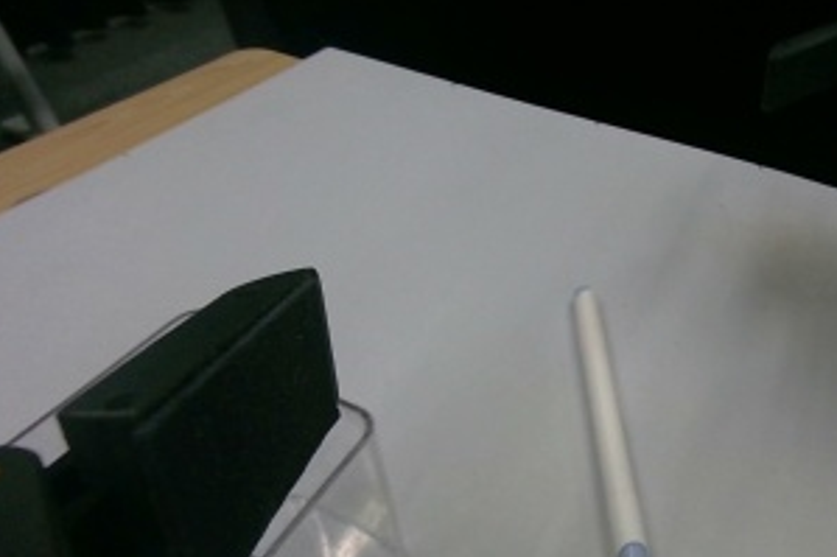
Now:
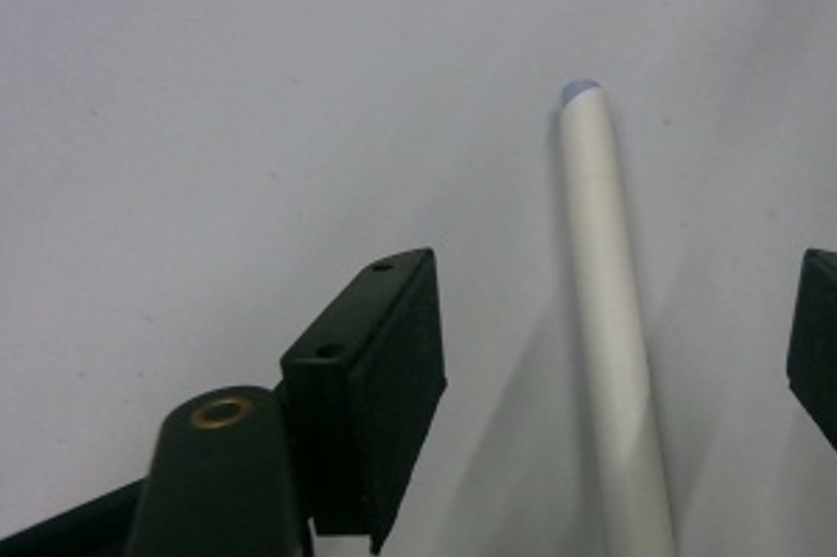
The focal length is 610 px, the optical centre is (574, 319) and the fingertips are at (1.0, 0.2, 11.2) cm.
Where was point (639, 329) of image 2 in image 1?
[615, 395]
